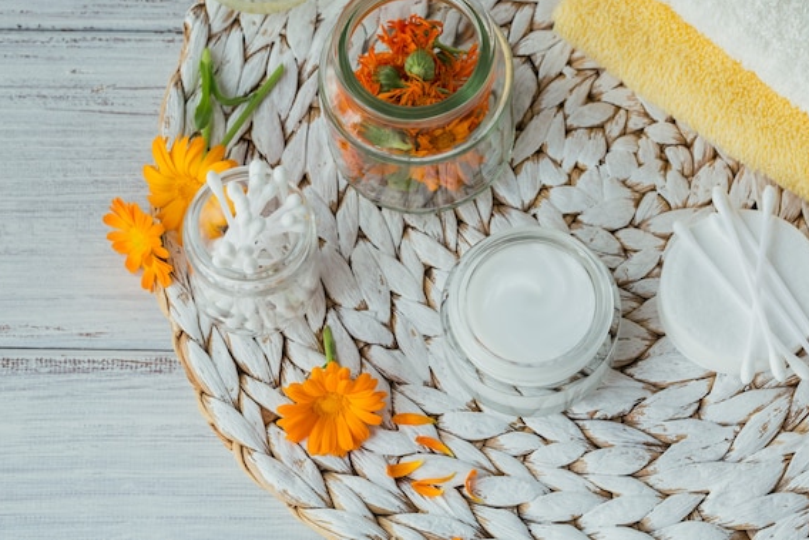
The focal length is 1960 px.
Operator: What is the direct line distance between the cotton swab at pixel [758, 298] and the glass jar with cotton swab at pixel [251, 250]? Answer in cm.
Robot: Close to 19.1 centimeters.
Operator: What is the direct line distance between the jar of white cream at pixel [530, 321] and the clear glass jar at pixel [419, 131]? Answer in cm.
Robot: Close to 8.3 centimeters.
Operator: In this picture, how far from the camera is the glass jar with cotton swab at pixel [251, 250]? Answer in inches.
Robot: 28.9 inches from the camera.
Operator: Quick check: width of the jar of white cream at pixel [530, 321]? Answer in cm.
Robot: Close to 6.7 centimeters.
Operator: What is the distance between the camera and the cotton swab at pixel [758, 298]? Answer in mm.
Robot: About 738 millimeters.
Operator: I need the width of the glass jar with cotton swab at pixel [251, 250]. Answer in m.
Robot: I'd say 0.050 meters.
